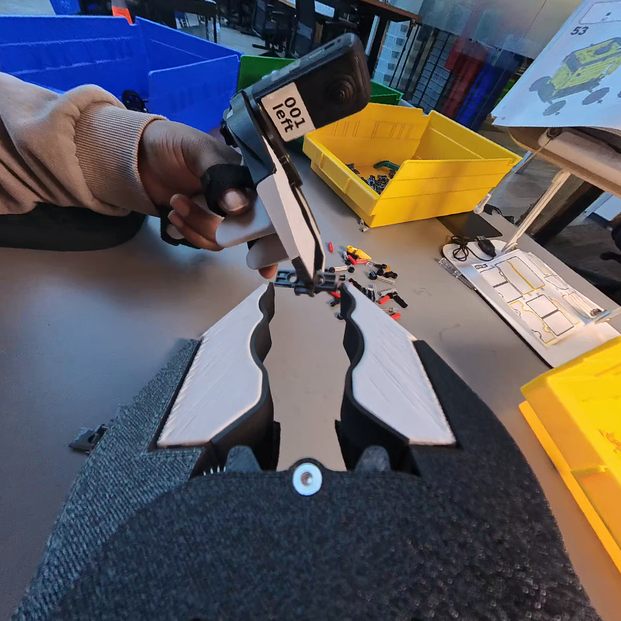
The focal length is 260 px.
Can you tell me which is farther away, pixel (x=384, y=168) or pixel (x=14, y=194)? It would be pixel (x=384, y=168).
Can you tell me which is farther away, pixel (x=213, y=606) or pixel (x=526, y=37)? It would be pixel (x=526, y=37).
Can you tell me which is farther away, pixel (x=151, y=435) or pixel (x=503, y=194)? It would be pixel (x=503, y=194).
Estimate the true distance between pixel (x=151, y=435) and pixel (x=503, y=194). I'd say 350.6 centimeters.
What distance is there between pixel (x=526, y=37) and pixel (x=584, y=501)? Roughly 499.6 centimeters in a straight line.
What's the range from the camera to pixel (x=584, y=501)? The camera is 19.2 centimeters from pixel (x=584, y=501).
